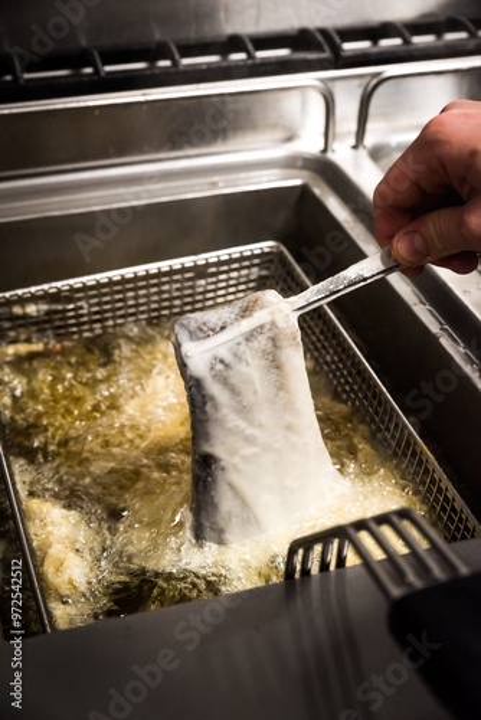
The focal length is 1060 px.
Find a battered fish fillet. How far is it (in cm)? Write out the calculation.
Pixel: (251, 421)
Endpoints: (239, 303), (259, 533)
Apparent size = √((259 - 239)² + (533 - 303)²) = 231 px
Physical size ≈ 17.0 cm
Distance = focal length · physical size / apparent size = 1060 · 17.0 / 231 = 78.0 cm
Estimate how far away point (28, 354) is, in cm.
100.0
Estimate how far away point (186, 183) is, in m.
1.038
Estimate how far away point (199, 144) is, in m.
1.068
